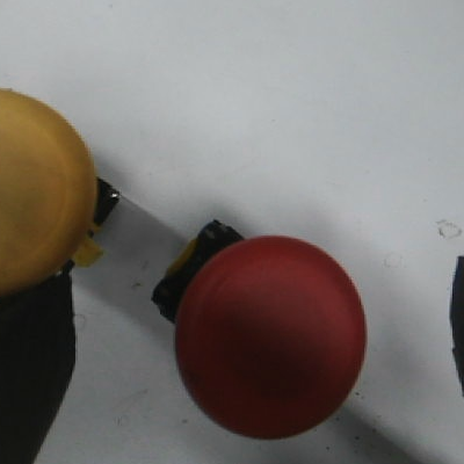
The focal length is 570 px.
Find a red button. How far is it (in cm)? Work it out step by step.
Location: (273, 330)
Edges: (270, 237), (270, 437)
Span in pixels = 437 - 237 = 200 px
Physical span ≈ 3.8 cm
Distance from the camera = focal length * physical span / span in pixels = 570 * 3.8 / 200 = 10.8 cm
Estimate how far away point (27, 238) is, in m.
0.104
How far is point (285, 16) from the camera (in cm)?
19.8
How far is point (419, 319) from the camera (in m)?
0.197
